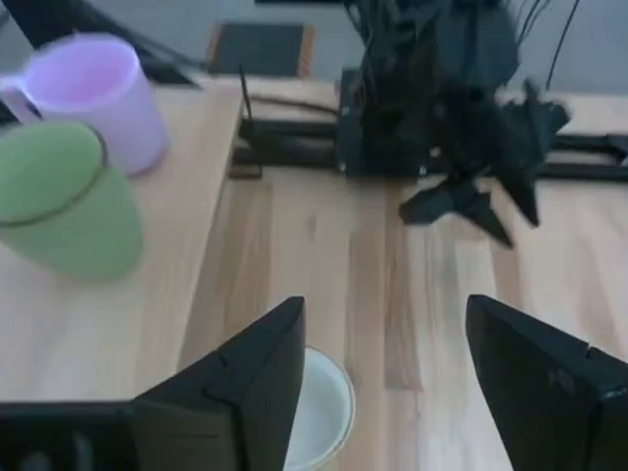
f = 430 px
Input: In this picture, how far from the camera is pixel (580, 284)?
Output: The camera is separated from pixel (580, 284) by 48.4 cm.
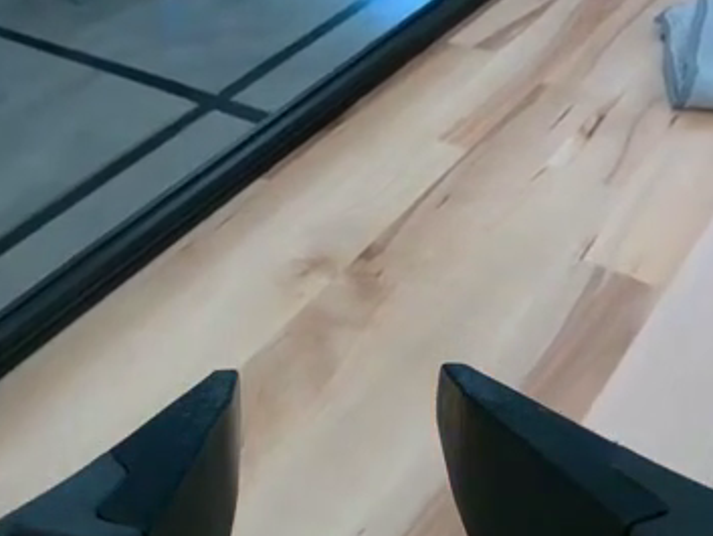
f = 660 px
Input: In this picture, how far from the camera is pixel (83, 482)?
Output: The camera is separated from pixel (83, 482) by 6.4 cm.
